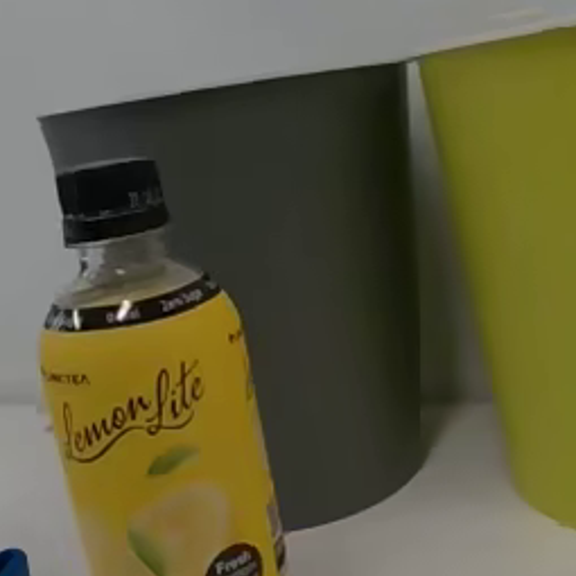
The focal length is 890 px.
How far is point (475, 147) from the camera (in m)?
0.39
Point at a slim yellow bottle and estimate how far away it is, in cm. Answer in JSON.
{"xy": [147, 389], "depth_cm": 25.0}
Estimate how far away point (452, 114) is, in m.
0.39
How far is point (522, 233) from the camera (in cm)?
38.1
